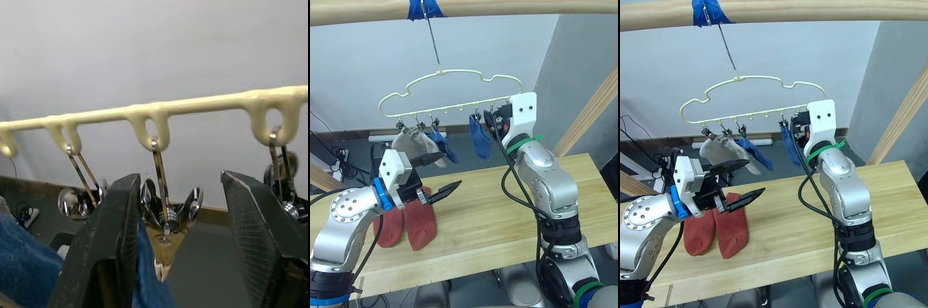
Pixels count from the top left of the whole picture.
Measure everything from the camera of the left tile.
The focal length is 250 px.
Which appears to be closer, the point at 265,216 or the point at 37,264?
the point at 265,216

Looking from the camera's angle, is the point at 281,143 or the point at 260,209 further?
the point at 281,143

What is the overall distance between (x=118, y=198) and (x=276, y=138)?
67 mm

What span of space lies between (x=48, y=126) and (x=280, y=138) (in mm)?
98

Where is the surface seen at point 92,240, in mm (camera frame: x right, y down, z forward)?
(-16, 22, 65)

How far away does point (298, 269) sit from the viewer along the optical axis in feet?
0.193

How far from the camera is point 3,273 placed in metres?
0.188

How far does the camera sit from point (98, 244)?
0.063 metres

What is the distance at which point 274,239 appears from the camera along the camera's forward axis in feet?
0.204

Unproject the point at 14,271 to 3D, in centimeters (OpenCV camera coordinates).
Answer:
(-10.8, 9.1, 19.4)

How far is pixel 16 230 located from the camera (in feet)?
0.706

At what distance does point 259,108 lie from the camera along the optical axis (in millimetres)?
88

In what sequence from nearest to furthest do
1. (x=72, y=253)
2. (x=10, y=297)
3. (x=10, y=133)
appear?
1. (x=72, y=253)
2. (x=10, y=133)
3. (x=10, y=297)

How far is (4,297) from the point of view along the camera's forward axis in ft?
0.624

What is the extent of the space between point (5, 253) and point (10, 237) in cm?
1.3

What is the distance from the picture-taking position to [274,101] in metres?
0.087

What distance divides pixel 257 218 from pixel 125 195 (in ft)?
0.132

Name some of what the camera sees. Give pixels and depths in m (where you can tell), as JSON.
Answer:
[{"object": "blue sock", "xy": [4, 256], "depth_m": 0.192}, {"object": "clip", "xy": [168, 214]}]
